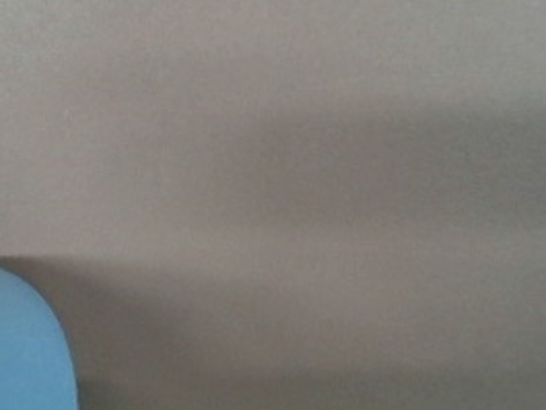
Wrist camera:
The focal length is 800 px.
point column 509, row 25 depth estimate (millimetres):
204
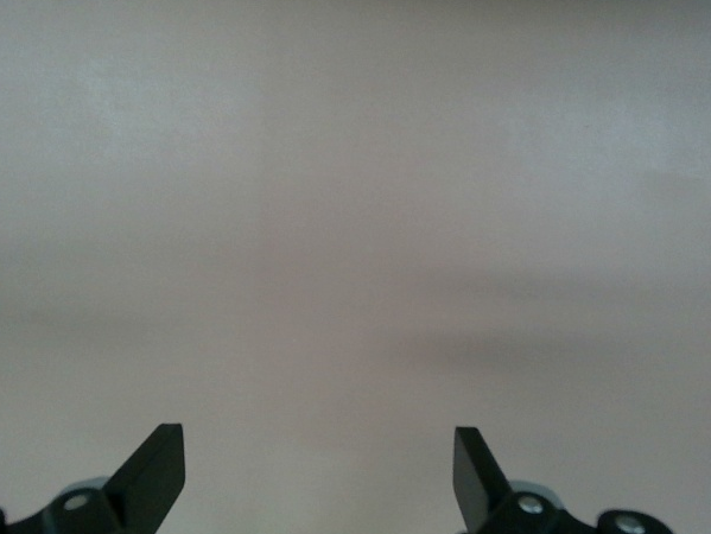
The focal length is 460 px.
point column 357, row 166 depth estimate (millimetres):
545
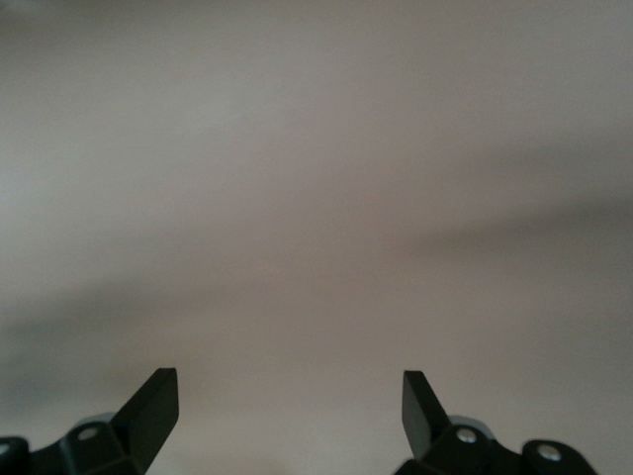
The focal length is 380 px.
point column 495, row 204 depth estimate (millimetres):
465
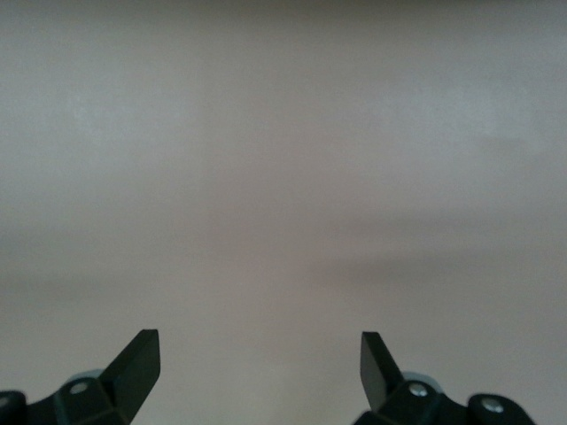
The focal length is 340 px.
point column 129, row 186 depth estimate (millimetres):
554
